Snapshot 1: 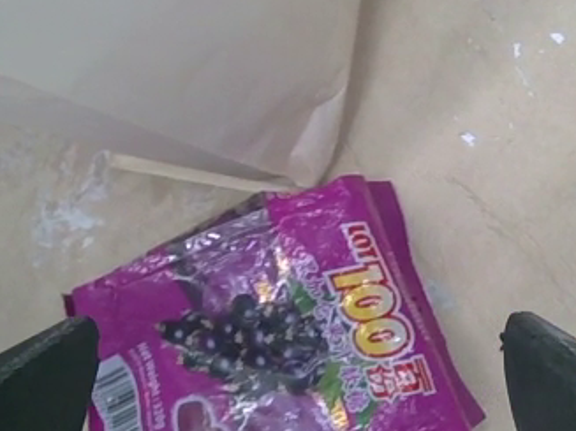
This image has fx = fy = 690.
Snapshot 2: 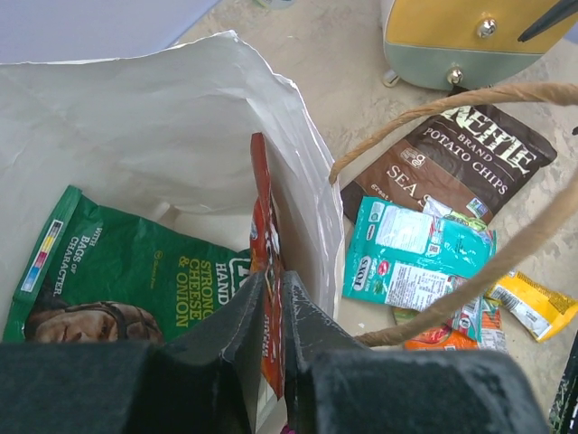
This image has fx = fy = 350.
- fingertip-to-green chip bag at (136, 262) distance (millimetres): 240
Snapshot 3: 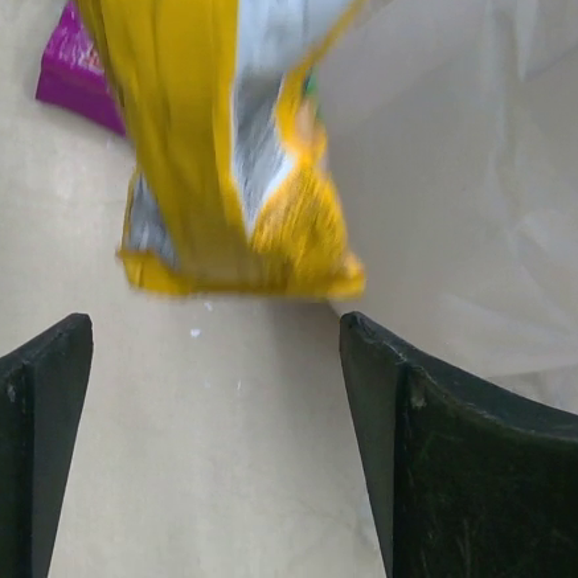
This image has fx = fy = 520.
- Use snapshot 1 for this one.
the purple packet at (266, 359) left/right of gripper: left
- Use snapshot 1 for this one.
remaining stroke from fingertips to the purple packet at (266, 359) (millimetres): 80
